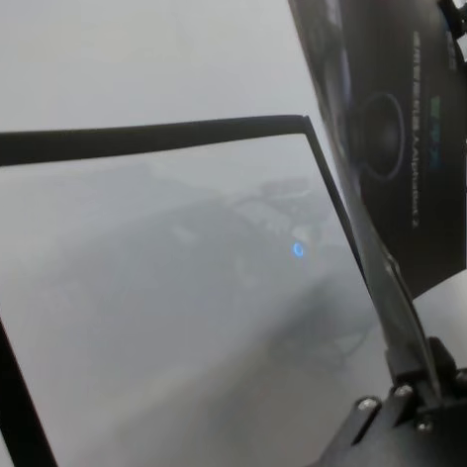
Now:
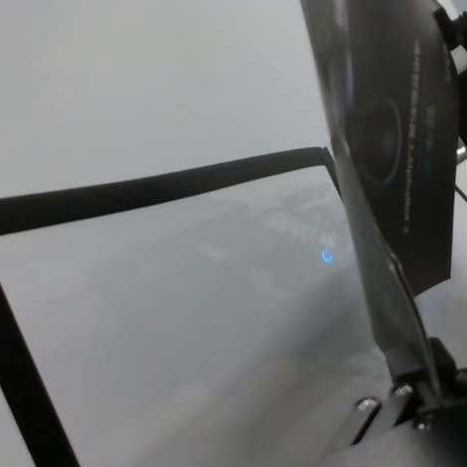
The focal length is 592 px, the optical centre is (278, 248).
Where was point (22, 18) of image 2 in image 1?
out of view
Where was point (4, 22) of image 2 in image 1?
out of view
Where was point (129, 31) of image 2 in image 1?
out of view
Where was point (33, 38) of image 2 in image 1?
out of view
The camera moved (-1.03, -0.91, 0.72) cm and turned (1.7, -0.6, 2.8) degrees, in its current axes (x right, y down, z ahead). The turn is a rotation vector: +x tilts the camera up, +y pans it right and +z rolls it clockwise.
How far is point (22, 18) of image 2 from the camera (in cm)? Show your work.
Match in image 1: out of view, so can't triangulate
Depth by eye: about 33.7 cm
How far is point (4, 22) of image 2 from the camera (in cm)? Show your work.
Match in image 1: out of view, so can't triangulate
Depth by eye: about 32.7 cm
